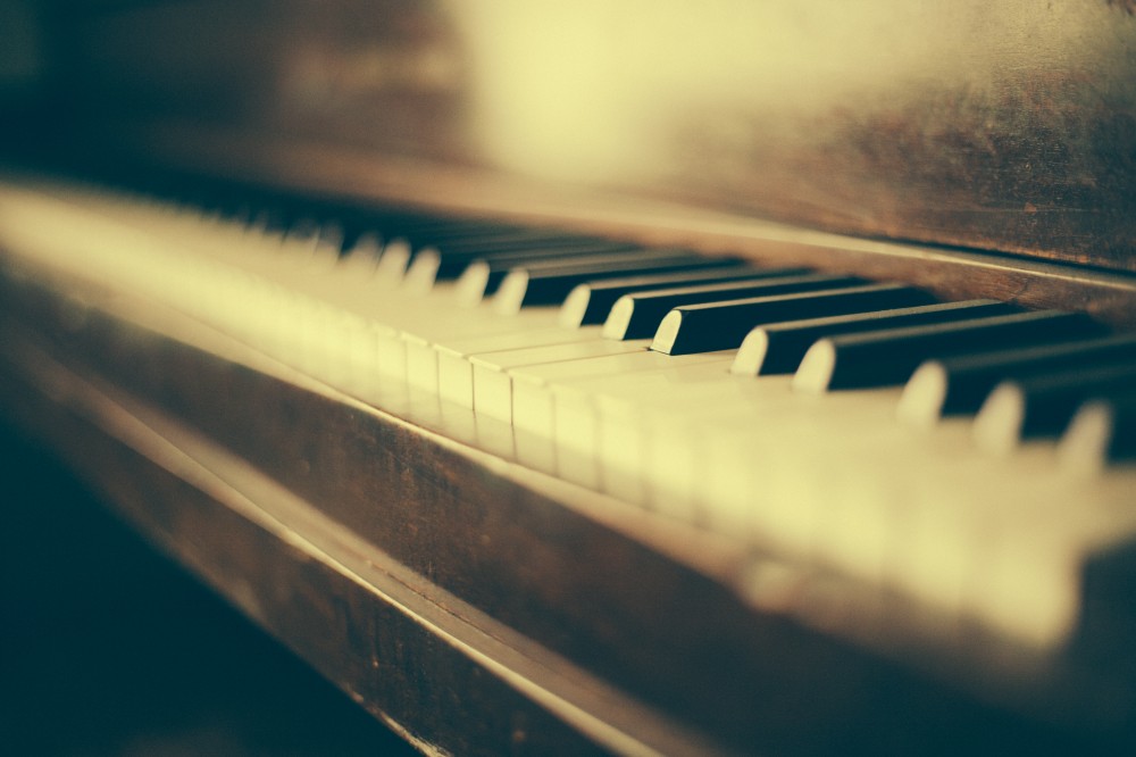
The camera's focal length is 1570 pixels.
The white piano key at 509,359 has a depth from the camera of 40.5 centimeters.
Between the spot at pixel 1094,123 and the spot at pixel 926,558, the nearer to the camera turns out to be the spot at pixel 926,558.
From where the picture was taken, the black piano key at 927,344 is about 37.5 centimeters away.
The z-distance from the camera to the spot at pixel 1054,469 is 30.9 centimeters.
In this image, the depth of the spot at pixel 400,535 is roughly 44.7 centimeters.
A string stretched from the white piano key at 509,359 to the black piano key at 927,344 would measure 10.5 centimeters.
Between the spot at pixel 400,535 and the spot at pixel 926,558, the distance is 18.6 centimeters.
